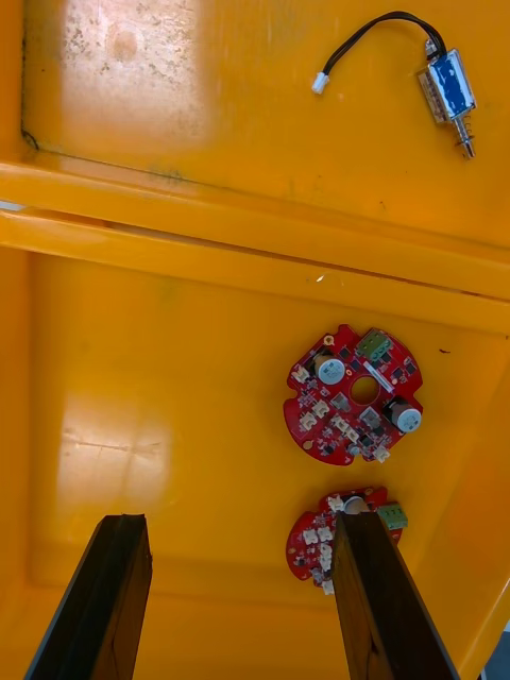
Operator: Tell me how far into the scene the yellow bin located at (x=159, y=351) sits, measured from the camera. In meters, please. Tell me briefly.
Robot: Depth: 0.257 m.
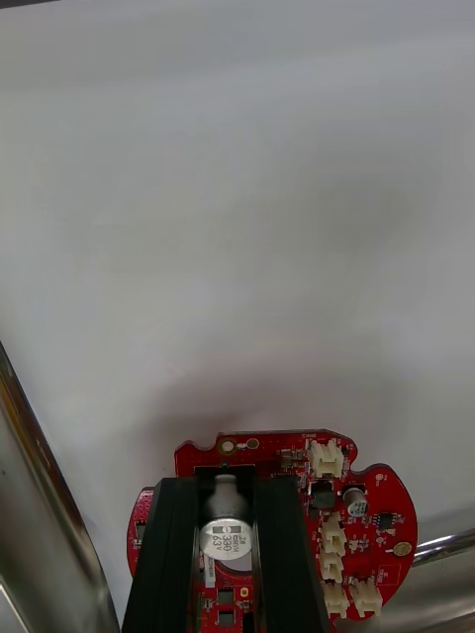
Operator: Tell me how far into the scene the round red circuit board located at (x=341, y=514) sits, measured from the camera. In meters, please. Tell me briefly.
Robot: Depth: 0.125 m.
